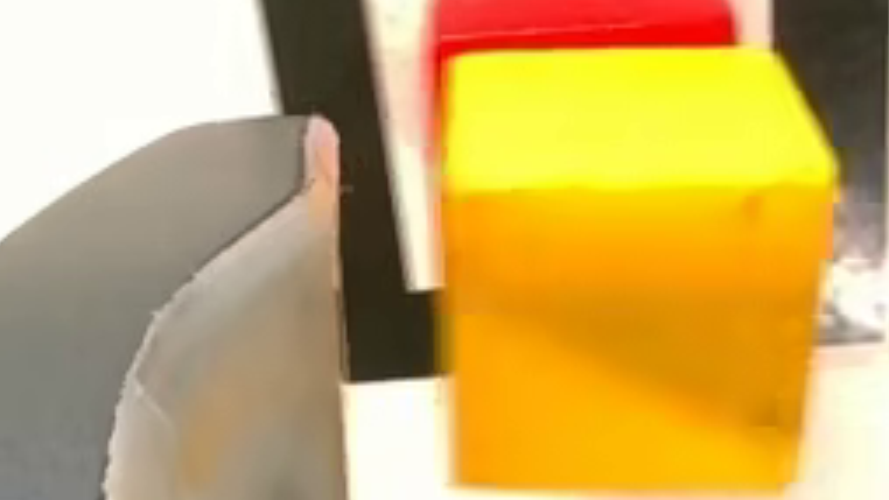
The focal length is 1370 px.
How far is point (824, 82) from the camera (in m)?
0.216
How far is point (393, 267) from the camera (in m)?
0.239
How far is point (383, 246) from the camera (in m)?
0.238
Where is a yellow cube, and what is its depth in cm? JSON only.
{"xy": [635, 197], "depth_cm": 14.4}
